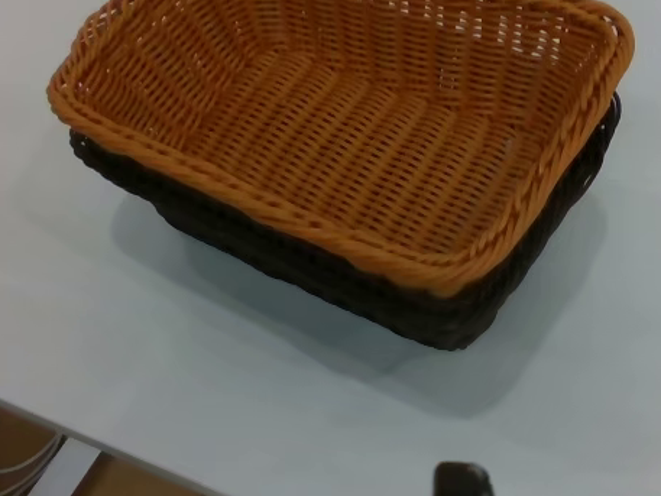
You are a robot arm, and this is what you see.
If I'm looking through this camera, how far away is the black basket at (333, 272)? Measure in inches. about 19 inches
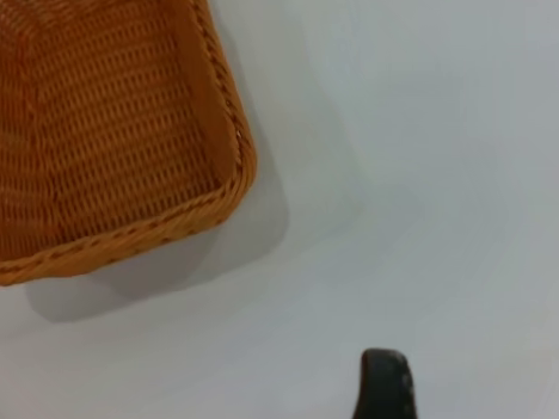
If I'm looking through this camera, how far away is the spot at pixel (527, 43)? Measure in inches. about 22 inches
